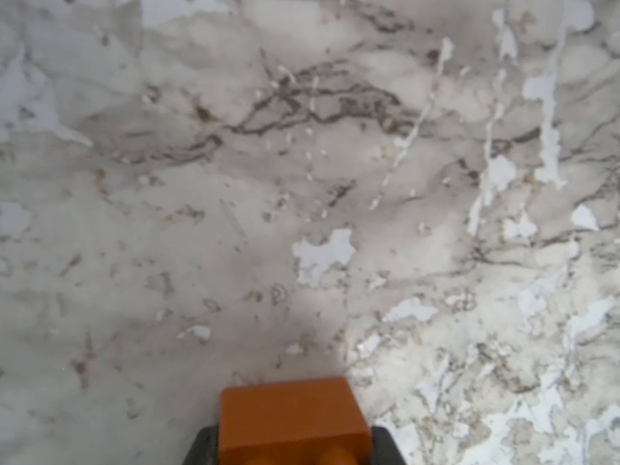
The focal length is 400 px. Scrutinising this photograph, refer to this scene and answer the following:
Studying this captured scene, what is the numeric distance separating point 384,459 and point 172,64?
8.7 centimetres

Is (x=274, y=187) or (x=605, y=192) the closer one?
(x=274, y=187)

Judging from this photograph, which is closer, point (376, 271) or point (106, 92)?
point (106, 92)

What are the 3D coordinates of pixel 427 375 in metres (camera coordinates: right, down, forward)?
(0.032, 0.037, 0.114)

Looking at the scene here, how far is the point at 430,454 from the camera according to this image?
0.120m

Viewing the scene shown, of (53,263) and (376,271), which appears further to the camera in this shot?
(376,271)

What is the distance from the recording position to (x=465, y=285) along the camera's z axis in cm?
11.0

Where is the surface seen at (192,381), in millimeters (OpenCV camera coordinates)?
(-29, 34, 97)

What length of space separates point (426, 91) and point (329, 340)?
6.2 centimetres

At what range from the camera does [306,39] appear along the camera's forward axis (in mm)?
86

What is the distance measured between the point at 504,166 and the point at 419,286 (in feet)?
0.118

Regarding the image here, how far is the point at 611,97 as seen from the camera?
109 mm

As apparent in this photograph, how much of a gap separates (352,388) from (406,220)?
0.145 feet

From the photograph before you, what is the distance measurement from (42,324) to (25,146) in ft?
0.120

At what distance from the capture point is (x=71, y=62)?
75mm

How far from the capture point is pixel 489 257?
0.110 metres

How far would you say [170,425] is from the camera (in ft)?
0.321

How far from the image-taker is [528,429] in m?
0.128

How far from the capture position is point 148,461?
9.8cm

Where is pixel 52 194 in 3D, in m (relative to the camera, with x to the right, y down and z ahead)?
(-0.054, -0.007, 0.079)

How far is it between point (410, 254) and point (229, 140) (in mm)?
53
